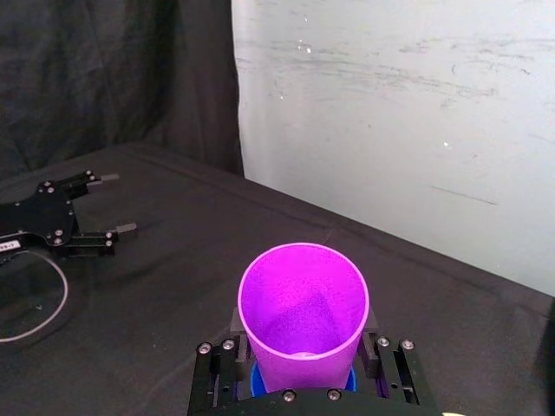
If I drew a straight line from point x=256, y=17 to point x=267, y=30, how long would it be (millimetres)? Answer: 42
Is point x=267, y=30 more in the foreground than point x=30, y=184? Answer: no
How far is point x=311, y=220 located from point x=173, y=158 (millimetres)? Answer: 370
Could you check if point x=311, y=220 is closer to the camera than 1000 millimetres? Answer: yes
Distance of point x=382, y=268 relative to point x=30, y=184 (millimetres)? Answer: 647
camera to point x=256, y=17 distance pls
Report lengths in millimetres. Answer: 782
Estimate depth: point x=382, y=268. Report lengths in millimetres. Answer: 407
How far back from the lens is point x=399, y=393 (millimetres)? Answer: 137
